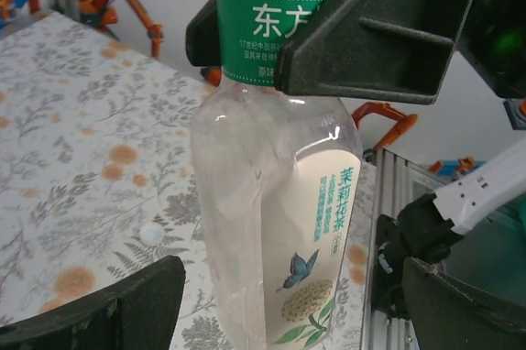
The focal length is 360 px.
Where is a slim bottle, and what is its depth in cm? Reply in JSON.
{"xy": [277, 156], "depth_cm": 12.4}
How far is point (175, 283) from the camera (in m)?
0.138
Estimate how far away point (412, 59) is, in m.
0.141
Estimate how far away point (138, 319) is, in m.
0.107
